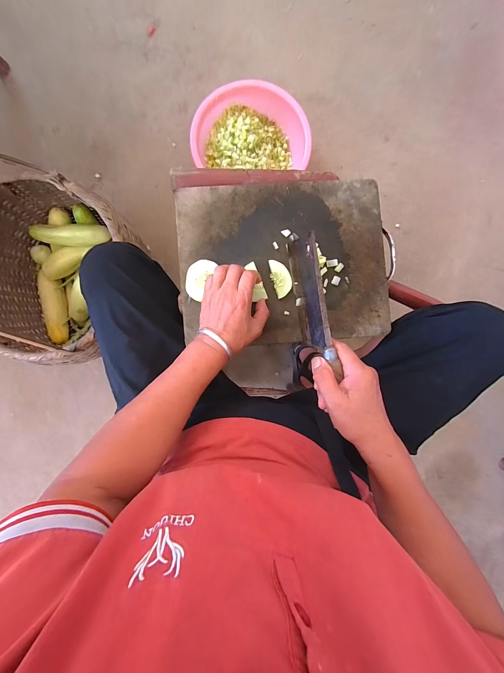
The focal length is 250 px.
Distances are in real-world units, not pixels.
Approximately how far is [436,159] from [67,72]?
4.015 ft

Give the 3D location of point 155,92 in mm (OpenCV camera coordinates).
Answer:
(-310, -781, 794)

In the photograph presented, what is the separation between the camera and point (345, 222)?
17.19 inches

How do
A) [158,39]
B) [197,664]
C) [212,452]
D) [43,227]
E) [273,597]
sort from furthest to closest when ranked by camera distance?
[158,39] > [43,227] > [212,452] > [273,597] > [197,664]

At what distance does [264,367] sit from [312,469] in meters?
0.503

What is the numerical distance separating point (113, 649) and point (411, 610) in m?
0.186

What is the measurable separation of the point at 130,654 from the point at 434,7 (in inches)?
59.71

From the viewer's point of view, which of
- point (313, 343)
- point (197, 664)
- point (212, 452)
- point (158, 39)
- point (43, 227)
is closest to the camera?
point (197, 664)

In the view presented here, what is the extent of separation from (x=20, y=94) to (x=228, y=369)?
111.1cm

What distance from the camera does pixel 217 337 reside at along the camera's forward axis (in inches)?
13.89

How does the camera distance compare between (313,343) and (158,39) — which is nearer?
(313,343)

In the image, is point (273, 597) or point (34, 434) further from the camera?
point (34, 434)

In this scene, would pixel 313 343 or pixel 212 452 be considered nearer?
pixel 212 452

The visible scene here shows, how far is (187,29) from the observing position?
0.797m

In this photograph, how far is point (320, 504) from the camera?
0.225m

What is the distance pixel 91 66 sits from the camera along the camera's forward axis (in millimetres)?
794

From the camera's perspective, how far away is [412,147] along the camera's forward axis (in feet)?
2.641

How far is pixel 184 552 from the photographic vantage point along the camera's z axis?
168 mm

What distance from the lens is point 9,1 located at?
2.587 feet

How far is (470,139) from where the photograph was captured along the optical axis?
2.670ft

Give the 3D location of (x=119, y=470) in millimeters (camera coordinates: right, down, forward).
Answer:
(-136, 137, 253)

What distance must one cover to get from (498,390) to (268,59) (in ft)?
4.456

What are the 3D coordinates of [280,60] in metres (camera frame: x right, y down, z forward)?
(0.091, -0.878, 0.790)
